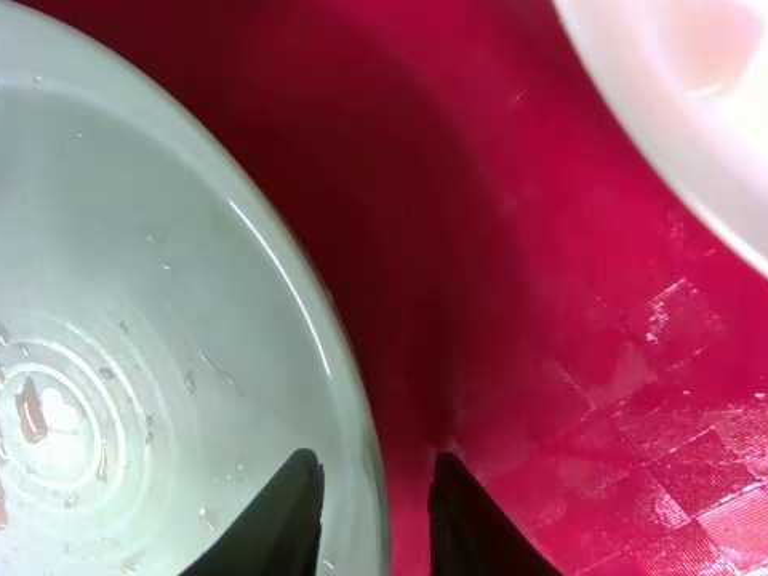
Is the target, the white plate at (760, 144), left or right of where the fingers are?
Answer: Right
Please tell me if, in the camera image, the end effector must shift up or down to be aimed at the white plate at (760, 144).
Answer: Up
Would the gripper still be short of the pale green plate at (72, 320) after advancing 5 centimeters in the direction it points? (yes/no)
Answer: No
Give me the side offset to the pale green plate at (72, 320), measured from the fingertips. [cm]
Answer: 6.8 centimeters left
Find the gripper-frame vertical offset from the pointing axis to the pale green plate at (72, 320). [cm]
Answer: 1.5 centimeters up
How much reach is still needed along the approach axis to get level with the white plate at (760, 144) (cm)?
Answer: 0.6 centimeters
